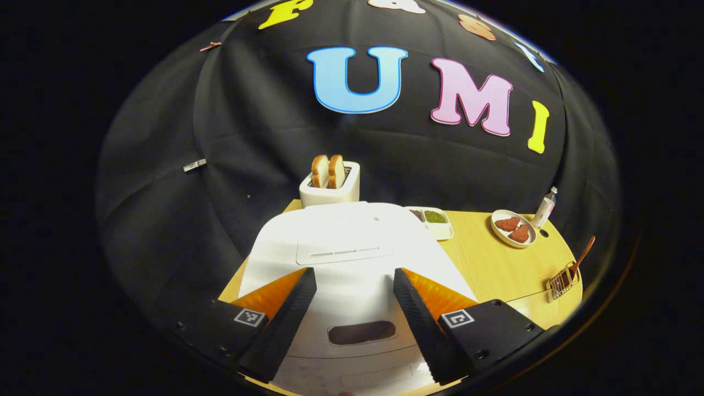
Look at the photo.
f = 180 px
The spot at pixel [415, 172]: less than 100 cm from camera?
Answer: yes
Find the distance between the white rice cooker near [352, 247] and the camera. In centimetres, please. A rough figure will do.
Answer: 21 cm
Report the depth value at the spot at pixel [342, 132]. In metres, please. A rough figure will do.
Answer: 0.54 m
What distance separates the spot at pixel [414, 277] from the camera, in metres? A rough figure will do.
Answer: 0.13 m
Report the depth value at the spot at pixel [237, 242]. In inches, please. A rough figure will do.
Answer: 28 in
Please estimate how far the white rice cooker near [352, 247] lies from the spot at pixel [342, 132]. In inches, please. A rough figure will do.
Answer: 18 in
